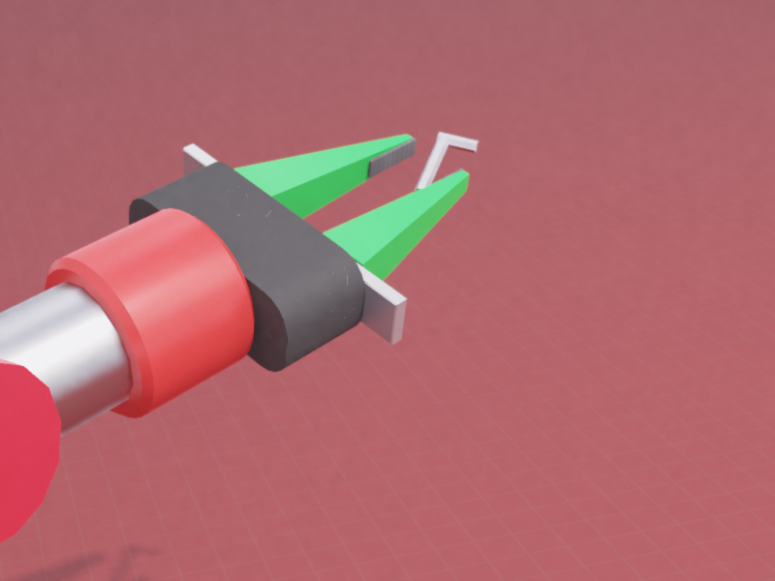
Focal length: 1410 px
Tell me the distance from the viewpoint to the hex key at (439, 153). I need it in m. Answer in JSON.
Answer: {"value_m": 0.617}
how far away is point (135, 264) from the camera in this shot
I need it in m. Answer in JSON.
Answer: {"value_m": 0.497}
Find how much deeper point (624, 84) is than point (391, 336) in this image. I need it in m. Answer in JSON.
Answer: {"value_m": 1.816}
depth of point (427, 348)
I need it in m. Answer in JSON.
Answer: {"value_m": 1.289}
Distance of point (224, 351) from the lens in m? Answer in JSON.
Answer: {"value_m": 0.517}
